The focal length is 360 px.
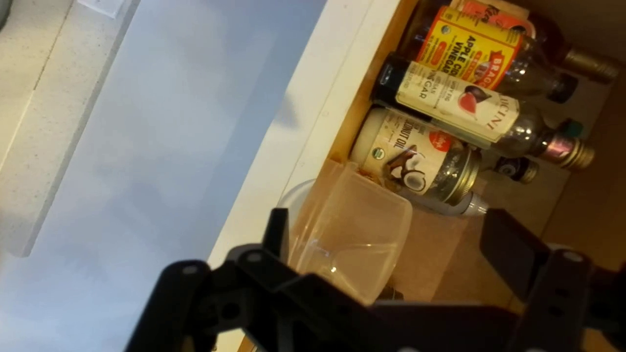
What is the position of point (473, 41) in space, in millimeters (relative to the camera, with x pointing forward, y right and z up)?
(370, 162, 140)

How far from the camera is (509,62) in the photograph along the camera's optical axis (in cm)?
36.6

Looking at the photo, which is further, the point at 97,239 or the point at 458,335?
the point at 97,239

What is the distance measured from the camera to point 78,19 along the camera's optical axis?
1.997 ft

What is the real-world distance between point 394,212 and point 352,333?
196 mm

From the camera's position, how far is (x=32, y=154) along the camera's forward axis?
0.614m

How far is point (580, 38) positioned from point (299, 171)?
0.438 m

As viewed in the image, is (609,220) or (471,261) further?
(471,261)

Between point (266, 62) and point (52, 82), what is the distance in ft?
1.224

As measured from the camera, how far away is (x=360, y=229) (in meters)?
0.261

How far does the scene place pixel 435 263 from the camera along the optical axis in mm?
512

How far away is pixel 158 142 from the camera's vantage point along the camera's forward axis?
0.586m

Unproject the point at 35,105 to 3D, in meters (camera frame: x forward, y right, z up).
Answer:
(0.615, -0.480, 0.123)

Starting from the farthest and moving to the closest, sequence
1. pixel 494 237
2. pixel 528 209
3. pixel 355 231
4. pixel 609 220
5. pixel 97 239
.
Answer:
1. pixel 97 239
2. pixel 528 209
3. pixel 609 220
4. pixel 355 231
5. pixel 494 237

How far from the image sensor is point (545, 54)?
1.356ft

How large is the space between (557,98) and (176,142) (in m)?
0.525

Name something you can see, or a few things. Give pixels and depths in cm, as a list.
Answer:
- container (359, 235): 26.1 cm
- coconut oil jar (415, 151): 38.6 cm

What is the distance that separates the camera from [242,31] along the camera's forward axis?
581mm
